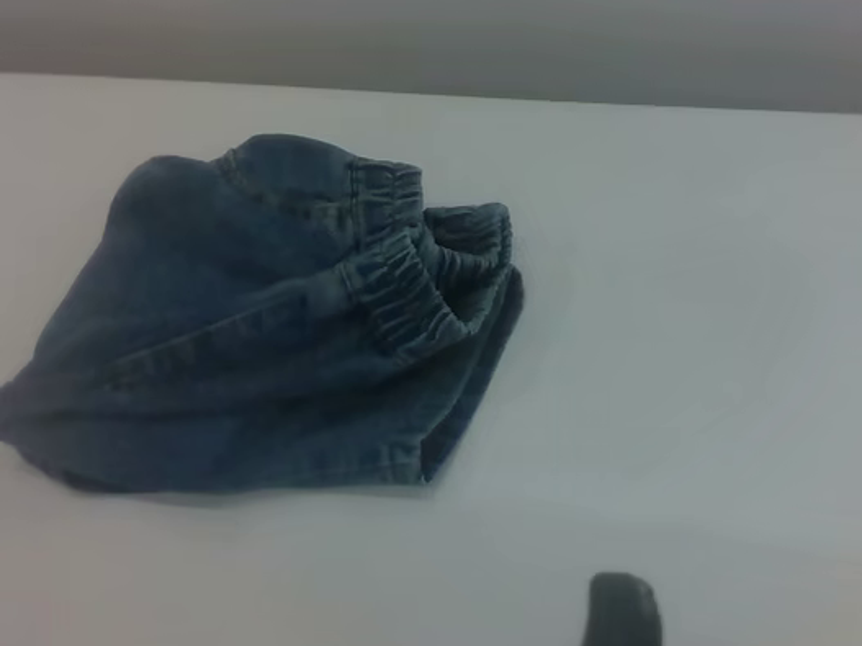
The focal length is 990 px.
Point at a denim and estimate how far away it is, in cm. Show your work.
Position in the image: (270, 324)
Opposite edges: (54, 314), (517, 314)
Size in pixels = 517 - 54 = 463 px
True size: about 28.2 cm
Distance = focal length * true size / size in pixels = 990 * 28.2 / 463 = 60.3 cm
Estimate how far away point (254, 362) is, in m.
0.551
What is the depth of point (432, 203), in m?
0.711
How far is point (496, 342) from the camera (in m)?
0.611
